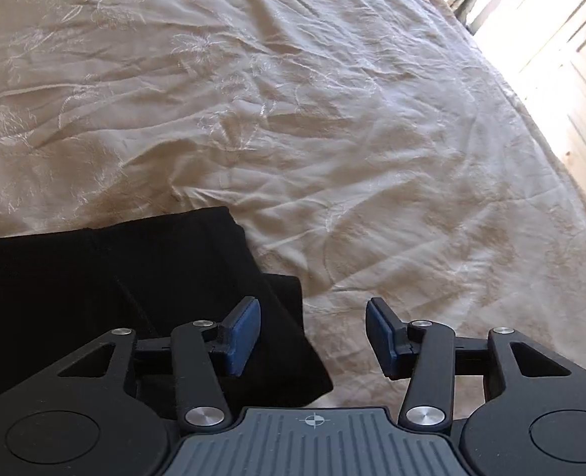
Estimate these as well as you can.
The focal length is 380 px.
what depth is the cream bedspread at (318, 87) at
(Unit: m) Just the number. 0.395
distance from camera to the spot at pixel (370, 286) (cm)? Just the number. 30.6
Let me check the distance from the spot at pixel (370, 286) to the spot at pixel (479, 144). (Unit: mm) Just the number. 310
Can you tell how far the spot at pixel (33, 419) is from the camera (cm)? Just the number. 5.3
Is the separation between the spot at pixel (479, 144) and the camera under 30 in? Yes.
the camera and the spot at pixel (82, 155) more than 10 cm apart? Yes.
